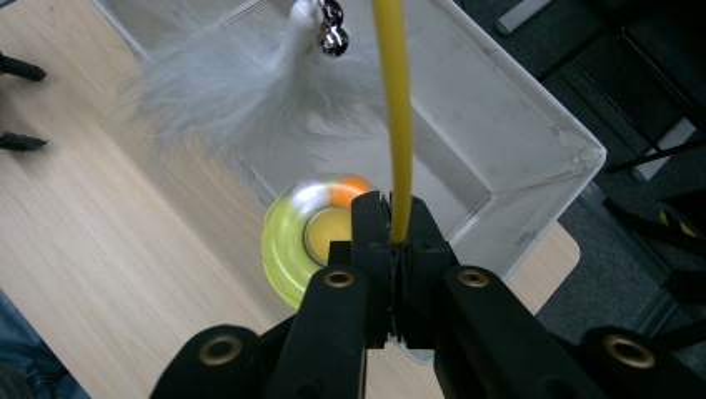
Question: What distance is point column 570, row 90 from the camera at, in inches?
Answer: 53.1

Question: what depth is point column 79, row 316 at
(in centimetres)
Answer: 42.1

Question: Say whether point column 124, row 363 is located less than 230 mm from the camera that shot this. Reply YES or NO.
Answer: NO.

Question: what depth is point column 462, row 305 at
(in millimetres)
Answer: 65

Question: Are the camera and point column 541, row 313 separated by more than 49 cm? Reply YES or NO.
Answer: YES.

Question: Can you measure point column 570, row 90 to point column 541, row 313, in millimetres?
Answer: 827

